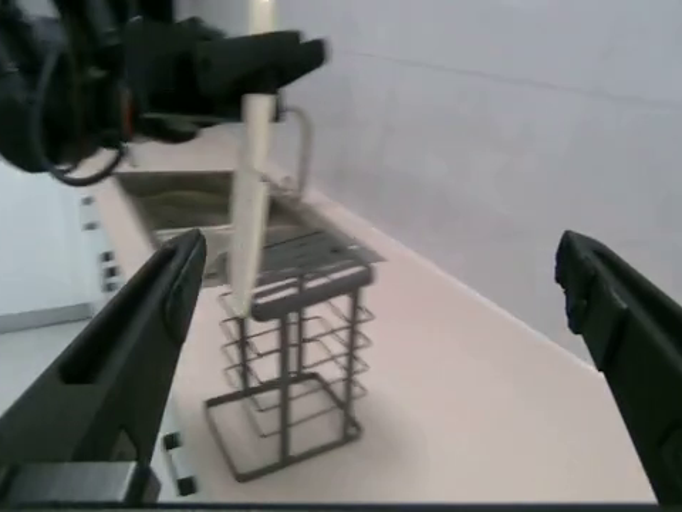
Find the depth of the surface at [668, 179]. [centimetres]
59
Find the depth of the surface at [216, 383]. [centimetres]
53
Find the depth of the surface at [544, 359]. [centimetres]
62
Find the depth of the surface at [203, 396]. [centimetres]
51
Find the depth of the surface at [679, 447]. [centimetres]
7
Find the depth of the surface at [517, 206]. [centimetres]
79
